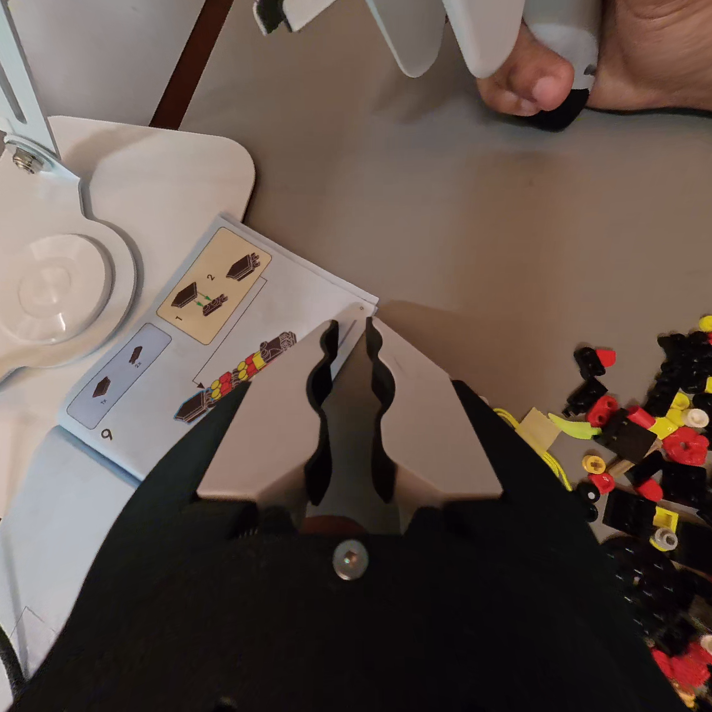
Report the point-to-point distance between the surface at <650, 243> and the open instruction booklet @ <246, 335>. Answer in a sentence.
The surface at <650, 243> and the open instruction booklet @ <246, 335> are 21.1 cm apart.
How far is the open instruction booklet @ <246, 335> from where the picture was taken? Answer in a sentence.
In this image, the depth of the open instruction booklet @ <246, 335> is roughly 15.5 cm.
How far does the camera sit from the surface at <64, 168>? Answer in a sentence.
The range from the camera to the surface at <64, 168> is 16.9 cm.
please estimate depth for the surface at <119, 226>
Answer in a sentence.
The distance between the lens and the surface at <119, 226> is 17.3 cm.
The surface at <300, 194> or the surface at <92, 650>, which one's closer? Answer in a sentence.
Measured from the camera, the closer of the surface at <92, 650> and the surface at <300, 194> is the surface at <92, 650>.
